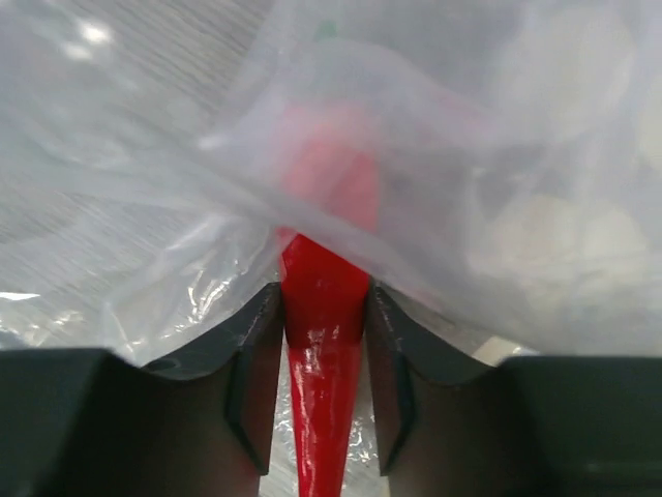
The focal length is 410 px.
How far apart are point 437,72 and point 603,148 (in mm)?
58

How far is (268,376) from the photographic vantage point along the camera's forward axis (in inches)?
4.43

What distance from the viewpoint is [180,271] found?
0.164 m

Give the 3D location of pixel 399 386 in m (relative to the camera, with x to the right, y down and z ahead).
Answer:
(0.013, 0.027, 0.079)

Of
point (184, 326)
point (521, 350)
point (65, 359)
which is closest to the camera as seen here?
point (65, 359)

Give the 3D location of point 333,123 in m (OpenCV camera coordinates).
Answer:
(0.000, -0.043, 0.139)

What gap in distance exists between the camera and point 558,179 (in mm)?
132

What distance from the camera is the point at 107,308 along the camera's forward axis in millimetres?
175

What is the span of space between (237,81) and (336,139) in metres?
0.041

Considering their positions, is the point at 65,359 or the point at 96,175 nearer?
the point at 65,359

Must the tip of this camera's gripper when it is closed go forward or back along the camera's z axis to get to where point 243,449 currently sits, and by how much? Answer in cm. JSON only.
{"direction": "back", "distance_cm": 6.3}

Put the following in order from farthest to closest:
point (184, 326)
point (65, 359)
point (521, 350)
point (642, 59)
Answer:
point (184, 326)
point (521, 350)
point (642, 59)
point (65, 359)

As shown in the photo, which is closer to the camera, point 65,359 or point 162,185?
point 65,359

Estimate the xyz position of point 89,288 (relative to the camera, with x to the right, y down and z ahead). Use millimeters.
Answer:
(-105, 17, 174)

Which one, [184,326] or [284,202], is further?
[184,326]

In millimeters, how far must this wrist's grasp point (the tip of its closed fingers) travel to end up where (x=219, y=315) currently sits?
48

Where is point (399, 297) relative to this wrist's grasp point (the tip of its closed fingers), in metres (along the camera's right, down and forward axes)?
(0.028, 0.001, 0.002)

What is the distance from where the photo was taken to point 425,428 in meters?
0.061

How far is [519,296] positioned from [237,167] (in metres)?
0.112

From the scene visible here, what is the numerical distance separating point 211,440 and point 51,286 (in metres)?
0.154

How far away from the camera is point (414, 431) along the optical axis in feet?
0.228

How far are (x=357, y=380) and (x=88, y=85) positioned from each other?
14.9 centimetres

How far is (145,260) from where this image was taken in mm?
165

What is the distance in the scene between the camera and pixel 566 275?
0.140m

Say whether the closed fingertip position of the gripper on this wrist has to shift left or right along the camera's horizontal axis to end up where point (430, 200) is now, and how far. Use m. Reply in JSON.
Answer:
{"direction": "right", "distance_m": 0.037}

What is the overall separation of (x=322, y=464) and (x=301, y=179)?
10.3 cm

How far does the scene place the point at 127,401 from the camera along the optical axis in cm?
4.3
